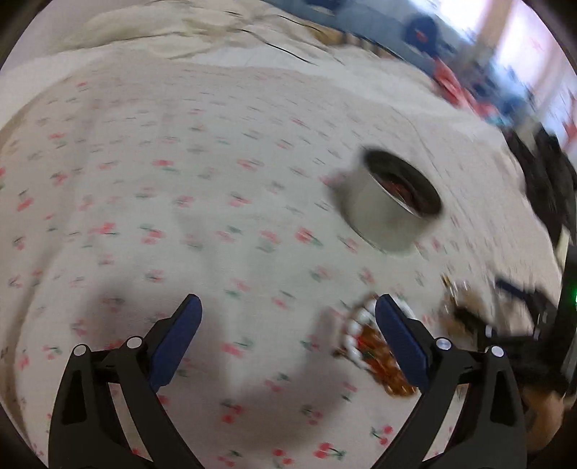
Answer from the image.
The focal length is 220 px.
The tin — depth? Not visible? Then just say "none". approximately 144 mm
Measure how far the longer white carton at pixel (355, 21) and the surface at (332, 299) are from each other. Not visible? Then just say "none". none
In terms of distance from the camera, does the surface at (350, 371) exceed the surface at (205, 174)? no
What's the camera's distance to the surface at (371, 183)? approximately 154 mm
